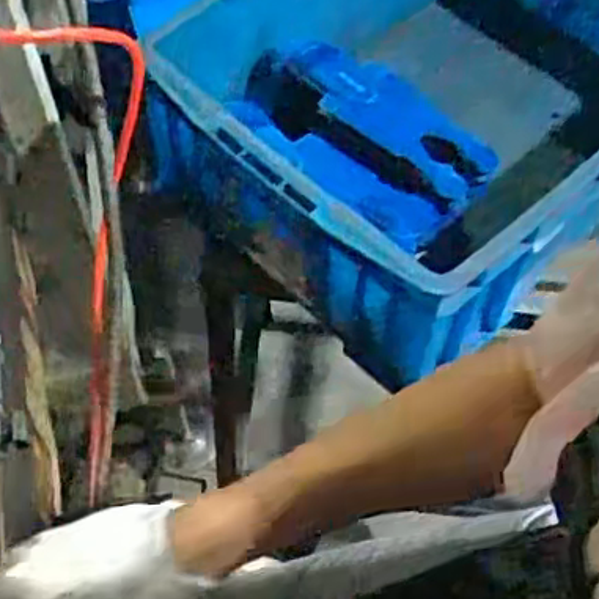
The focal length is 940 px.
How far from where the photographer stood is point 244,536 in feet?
1.266

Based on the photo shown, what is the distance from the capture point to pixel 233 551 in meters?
0.380

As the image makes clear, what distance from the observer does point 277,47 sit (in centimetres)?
81.4

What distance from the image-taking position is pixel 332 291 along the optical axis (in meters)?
0.710

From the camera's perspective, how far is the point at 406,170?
76.3 cm

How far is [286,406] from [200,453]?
15.5cm

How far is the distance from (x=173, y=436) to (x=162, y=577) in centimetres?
105.3

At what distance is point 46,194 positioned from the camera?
2.853 feet

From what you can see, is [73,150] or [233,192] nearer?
[233,192]

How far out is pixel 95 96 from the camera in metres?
0.799

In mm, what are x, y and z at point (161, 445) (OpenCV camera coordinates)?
(-208, 220, 1401)

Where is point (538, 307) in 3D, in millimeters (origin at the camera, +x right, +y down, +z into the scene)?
(201, 7, 788)

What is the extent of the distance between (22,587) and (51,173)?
545 mm

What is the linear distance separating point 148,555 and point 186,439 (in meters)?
1.055

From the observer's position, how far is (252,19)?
30.70 inches

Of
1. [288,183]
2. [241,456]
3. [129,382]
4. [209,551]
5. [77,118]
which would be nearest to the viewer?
[209,551]

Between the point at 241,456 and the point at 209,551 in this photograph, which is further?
the point at 241,456

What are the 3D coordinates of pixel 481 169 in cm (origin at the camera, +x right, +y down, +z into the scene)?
(15.1, -10.8, 77.7)

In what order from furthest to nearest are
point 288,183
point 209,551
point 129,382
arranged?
point 129,382 → point 288,183 → point 209,551

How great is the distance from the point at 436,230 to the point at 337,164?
10.5 cm

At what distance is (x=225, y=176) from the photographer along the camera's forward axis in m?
0.689

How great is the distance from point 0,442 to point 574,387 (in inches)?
10.70

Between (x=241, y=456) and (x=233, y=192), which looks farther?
(x=241, y=456)
